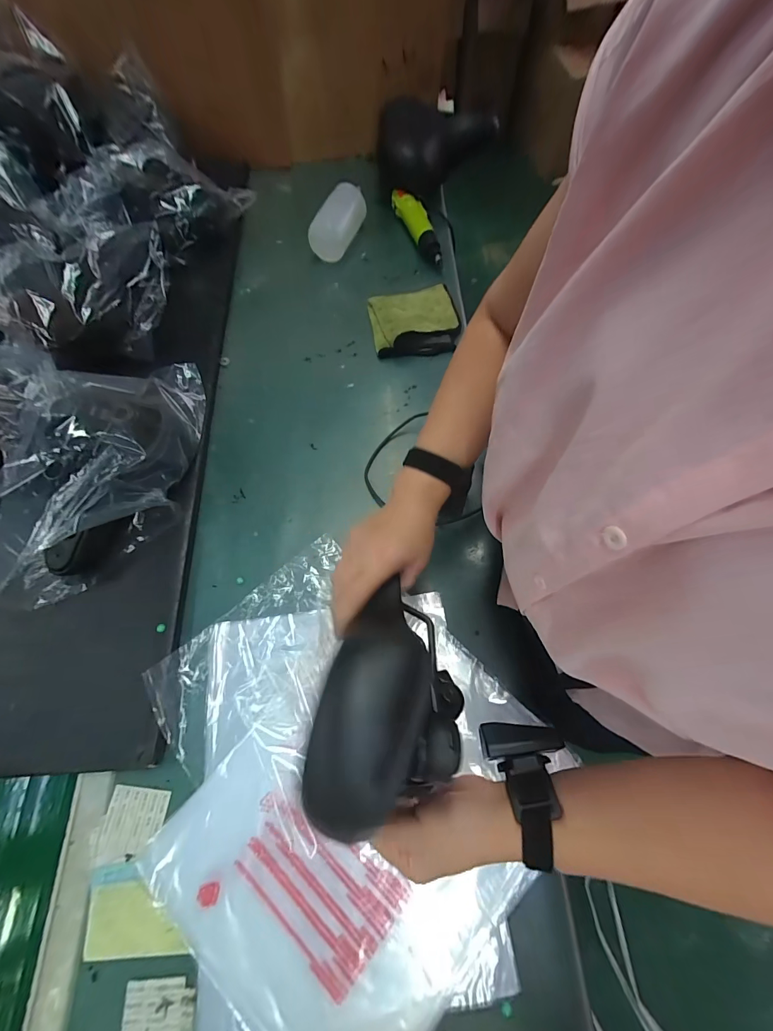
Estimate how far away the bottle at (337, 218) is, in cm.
80.9
